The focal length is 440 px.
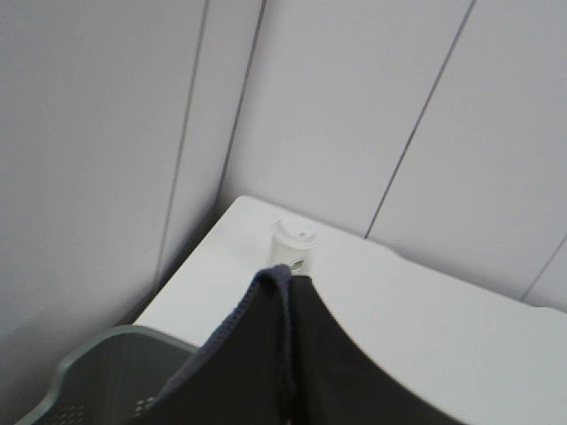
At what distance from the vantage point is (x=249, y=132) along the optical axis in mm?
1063

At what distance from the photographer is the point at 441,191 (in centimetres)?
102.0

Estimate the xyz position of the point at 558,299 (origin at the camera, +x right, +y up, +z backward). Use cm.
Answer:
(67.5, -26.0, -107.7)

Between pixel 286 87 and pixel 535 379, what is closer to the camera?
pixel 535 379

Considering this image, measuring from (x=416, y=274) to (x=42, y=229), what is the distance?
82.5 centimetres

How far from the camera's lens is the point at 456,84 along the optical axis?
0.909 m

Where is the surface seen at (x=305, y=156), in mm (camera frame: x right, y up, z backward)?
(57, 90, -1056)

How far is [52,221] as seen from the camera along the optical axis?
0.432 meters

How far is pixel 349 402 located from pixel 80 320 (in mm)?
588

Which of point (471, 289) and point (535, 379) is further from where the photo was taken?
point (471, 289)

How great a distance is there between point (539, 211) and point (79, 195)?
3.156 feet

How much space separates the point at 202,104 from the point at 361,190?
48.2cm

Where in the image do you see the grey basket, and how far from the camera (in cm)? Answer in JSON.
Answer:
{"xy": [97, 372], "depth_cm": 43.6}

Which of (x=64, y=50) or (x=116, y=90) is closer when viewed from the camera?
(x=64, y=50)

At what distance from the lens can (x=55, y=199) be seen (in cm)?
42.3

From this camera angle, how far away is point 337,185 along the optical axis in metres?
1.070

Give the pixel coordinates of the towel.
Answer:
[292, 362]

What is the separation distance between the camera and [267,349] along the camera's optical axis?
0.081m

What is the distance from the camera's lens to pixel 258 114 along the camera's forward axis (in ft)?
3.402
